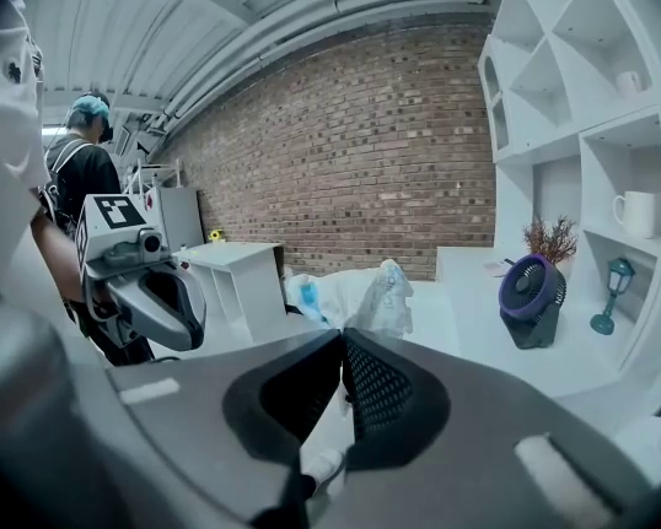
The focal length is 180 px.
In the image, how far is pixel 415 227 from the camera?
1.204 m

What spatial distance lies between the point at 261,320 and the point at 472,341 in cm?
160.9

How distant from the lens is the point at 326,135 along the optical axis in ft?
4.075

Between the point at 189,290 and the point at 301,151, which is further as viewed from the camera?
the point at 301,151

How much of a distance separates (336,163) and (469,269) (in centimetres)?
115.8

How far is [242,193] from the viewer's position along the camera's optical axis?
5.990 ft

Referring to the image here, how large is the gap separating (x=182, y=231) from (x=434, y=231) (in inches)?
110.97

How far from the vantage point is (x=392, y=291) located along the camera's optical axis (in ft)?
0.418

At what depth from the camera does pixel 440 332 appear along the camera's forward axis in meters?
0.564

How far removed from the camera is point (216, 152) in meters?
1.825

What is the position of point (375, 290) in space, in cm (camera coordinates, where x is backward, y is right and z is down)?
(-12.5, 3.1, 1.8)

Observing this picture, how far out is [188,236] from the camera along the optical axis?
2.155m

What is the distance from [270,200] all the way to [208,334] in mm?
1456

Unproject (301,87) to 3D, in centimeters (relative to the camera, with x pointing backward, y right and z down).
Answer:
(-116.2, -27.7, -148.0)

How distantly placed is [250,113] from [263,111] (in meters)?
0.201

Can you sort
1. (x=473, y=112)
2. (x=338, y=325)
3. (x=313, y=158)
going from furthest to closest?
1. (x=313, y=158)
2. (x=473, y=112)
3. (x=338, y=325)

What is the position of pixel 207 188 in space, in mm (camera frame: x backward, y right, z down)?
(-2095, -1647, -960)

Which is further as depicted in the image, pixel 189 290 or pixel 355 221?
pixel 355 221

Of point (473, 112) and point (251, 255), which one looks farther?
point (251, 255)

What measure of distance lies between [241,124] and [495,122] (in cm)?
220.1

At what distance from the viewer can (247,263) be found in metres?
1.453

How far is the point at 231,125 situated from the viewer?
160.6cm

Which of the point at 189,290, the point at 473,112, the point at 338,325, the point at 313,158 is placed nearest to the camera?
the point at 338,325
